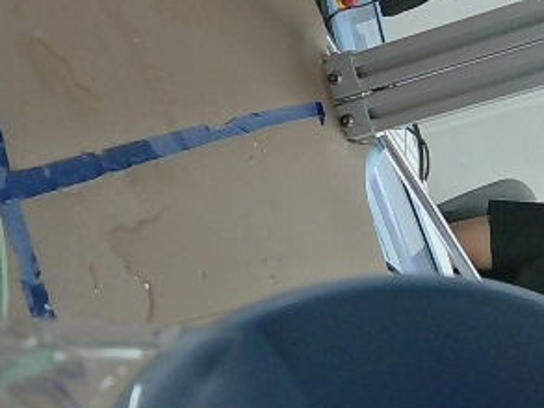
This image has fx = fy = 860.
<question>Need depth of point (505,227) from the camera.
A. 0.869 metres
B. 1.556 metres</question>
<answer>B</answer>
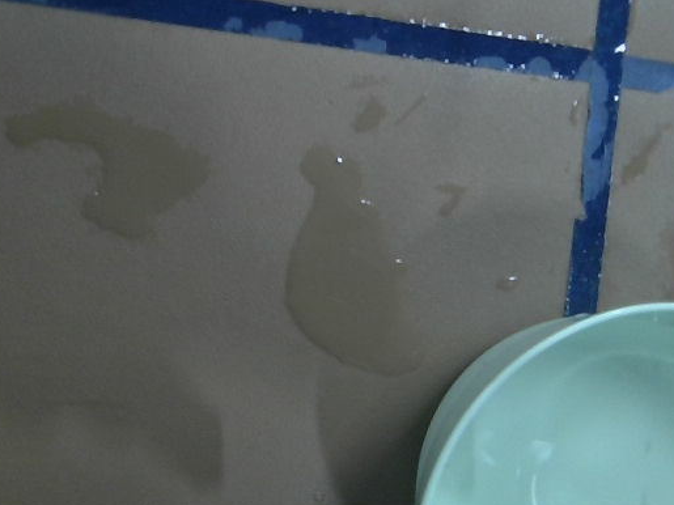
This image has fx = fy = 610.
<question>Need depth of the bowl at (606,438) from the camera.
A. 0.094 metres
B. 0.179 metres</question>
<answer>B</answer>
